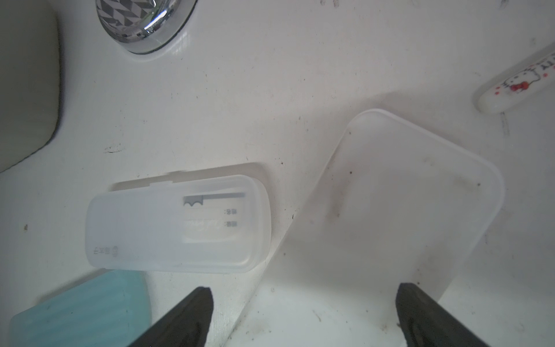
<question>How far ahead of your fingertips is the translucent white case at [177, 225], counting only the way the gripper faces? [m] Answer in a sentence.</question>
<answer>I'd say 0.080 m.</answer>
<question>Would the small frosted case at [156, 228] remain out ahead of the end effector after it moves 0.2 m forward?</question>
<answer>No.</answer>
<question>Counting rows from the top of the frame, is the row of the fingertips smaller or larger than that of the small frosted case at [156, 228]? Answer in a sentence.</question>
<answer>The row number is larger for the fingertips.</answer>
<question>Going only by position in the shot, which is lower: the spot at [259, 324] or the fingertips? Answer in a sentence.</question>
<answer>The spot at [259, 324] is lower in the shot.</answer>
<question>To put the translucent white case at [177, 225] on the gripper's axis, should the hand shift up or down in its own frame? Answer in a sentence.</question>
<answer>The gripper should go down.</answer>
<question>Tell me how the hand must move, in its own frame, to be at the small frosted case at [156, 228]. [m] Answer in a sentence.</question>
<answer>You'd move 0.129 m to the left, 0.036 m down and 0.083 m forward.</answer>
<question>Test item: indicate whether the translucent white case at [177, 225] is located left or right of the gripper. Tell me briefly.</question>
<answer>Going by the photo, left.</answer>
